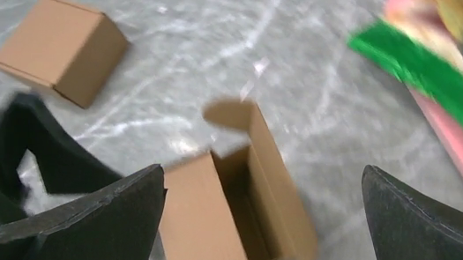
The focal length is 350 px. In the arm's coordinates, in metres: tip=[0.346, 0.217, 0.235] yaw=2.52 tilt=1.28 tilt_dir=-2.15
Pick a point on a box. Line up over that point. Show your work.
Box: pixel (65, 48)
Going straight down, the gripper lands at: (288, 212)
Error right in the picture: about -0.268 m
Error up in the picture: about 0.203 m
Picture right, in the arm's axes = (cos(yaw), sin(yaw)) = (cos(2.52), sin(2.52)) = (-0.813, 0.582)
Picture up, in the arm's axes = (-sin(yaw), cos(yaw)) = (-0.582, -0.813)
Move = error right * picture right + error up * picture up = -0.268 * (-0.813, 0.582) + 0.203 * (-0.582, -0.813) = (0.100, -0.321) m
Target = tip + move = (0.346, 0.217) + (0.100, -0.321) = (0.446, -0.104) m
Distance to move = sqrt(0.100^2 + (-0.321)^2) = 0.336 m
Lined up before moving (within 0.02 m)? 0.336 >= 0.02, so no
